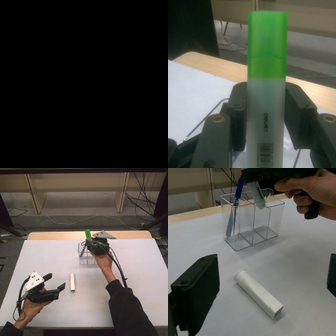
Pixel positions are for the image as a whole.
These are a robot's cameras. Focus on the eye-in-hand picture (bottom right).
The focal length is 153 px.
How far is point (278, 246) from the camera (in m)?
0.354
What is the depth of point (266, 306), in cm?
21.1
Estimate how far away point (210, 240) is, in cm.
34.9
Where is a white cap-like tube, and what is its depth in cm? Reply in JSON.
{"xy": [259, 293], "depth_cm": 22.3}
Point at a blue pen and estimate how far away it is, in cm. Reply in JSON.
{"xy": [234, 206], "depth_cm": 26.2}
